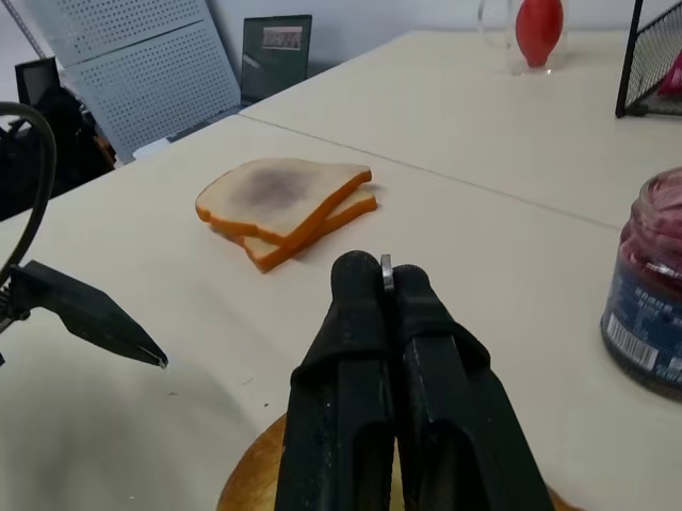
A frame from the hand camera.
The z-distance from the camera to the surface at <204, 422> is 21.4 centimetres.
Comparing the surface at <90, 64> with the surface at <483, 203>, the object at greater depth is the surface at <90, 64>.
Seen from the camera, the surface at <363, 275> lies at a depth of 9.1 centimetres.
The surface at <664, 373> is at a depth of 16.5 centimetres.
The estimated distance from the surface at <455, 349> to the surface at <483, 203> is 26.3 centimetres.
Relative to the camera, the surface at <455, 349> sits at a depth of 6.7 centimetres.
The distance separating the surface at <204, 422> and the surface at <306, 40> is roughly 92.1 centimetres.
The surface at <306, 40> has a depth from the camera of 93.7 centimetres.
